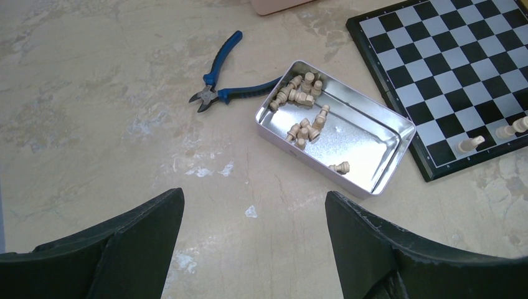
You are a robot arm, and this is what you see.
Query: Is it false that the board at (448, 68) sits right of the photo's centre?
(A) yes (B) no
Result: B
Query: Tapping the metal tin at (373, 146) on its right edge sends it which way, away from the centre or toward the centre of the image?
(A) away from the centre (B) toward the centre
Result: B
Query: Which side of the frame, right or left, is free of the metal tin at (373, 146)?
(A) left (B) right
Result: A
